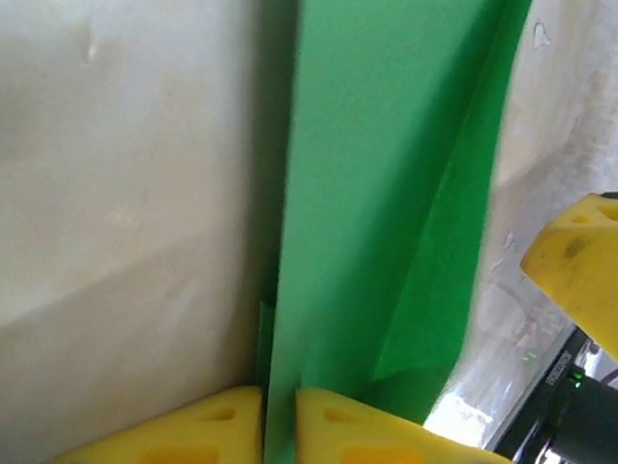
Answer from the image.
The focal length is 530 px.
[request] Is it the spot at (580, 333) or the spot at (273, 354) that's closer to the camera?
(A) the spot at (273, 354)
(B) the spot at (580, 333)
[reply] A
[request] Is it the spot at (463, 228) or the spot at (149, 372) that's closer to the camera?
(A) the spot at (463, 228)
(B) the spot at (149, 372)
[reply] B
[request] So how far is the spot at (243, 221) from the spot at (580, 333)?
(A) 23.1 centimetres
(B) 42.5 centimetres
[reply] B
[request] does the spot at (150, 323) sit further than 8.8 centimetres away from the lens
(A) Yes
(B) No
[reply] B
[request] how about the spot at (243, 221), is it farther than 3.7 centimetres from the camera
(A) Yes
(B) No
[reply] A
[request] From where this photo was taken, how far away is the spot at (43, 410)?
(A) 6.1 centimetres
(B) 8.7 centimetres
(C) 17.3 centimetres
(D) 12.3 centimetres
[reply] A
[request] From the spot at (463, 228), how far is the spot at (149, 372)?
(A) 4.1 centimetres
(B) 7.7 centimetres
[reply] B
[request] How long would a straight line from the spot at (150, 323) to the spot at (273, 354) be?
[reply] 2.6 centimetres
